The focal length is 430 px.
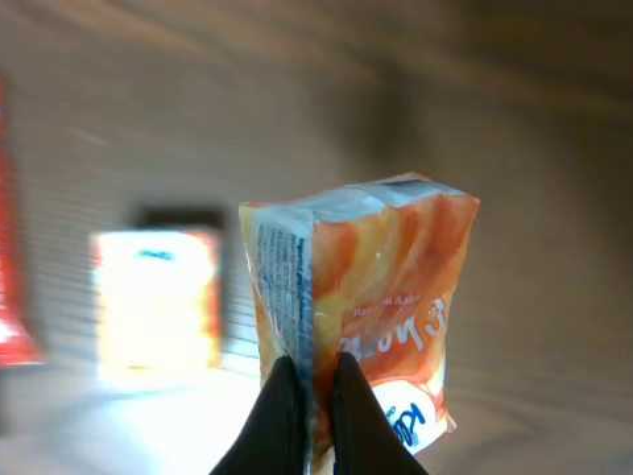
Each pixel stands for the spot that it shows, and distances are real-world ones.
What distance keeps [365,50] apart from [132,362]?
20.4 centimetres

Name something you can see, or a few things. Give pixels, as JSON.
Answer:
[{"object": "small orange tissue packet", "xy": [372, 310]}]

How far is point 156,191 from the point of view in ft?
0.736

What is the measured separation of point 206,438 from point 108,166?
0.161 m

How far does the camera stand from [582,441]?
25.5cm

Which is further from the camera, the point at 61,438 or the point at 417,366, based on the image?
the point at 61,438

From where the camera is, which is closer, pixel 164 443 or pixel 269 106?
pixel 269 106

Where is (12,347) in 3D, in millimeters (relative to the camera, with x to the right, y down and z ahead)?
(-164, 59, 226)

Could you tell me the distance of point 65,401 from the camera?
0.237 meters

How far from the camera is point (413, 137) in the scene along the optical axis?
0.227m

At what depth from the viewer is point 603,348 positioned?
24.8 centimetres

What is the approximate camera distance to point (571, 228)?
0.238 metres

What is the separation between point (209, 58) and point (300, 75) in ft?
0.155

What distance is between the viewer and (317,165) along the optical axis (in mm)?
227

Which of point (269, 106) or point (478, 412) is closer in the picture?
point (269, 106)

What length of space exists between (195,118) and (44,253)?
0.110 m

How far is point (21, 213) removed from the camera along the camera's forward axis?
22.2 centimetres

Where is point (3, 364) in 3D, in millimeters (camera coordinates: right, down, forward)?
(-168, 68, 225)
